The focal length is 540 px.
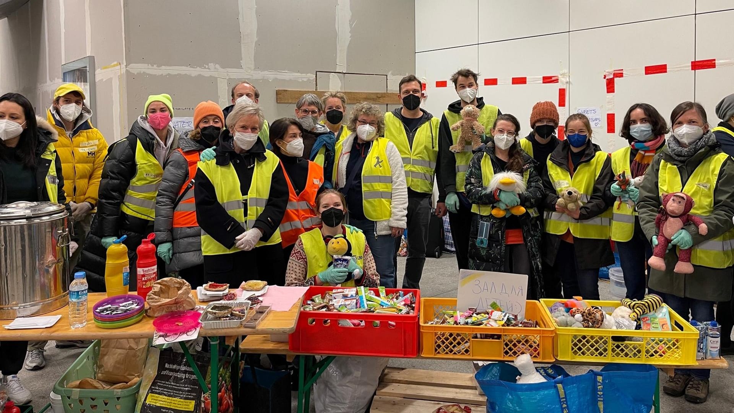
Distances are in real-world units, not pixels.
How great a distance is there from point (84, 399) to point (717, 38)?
5527mm

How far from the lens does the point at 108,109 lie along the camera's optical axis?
5.72 meters

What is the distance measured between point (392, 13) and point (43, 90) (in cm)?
516

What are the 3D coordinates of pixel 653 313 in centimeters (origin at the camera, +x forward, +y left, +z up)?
(239, -128, -48)

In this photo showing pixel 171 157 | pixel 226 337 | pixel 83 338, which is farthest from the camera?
pixel 171 157

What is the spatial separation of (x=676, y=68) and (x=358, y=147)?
133 inches

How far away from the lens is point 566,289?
374 centimetres

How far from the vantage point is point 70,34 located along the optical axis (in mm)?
6559

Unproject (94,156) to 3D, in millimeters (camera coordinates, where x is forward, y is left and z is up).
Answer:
(3787, 1926, 350)

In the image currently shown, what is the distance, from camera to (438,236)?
671 cm

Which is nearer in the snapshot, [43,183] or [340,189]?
[43,183]

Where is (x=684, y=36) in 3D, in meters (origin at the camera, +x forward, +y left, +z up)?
(4.98, -2.95, 1.58)

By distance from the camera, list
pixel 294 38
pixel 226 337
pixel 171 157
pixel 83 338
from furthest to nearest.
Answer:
pixel 294 38 > pixel 171 157 > pixel 226 337 > pixel 83 338

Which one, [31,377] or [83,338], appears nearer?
[83,338]

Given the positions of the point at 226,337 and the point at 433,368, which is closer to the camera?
the point at 226,337

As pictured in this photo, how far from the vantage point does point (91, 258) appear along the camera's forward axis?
11.0 ft

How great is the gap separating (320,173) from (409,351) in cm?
159

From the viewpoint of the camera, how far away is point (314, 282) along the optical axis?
275cm

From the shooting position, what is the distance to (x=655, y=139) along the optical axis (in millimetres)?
3400

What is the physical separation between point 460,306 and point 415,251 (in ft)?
6.06

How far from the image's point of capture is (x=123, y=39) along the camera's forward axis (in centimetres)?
534

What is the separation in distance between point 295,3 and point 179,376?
5.17 meters

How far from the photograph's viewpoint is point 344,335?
229 cm
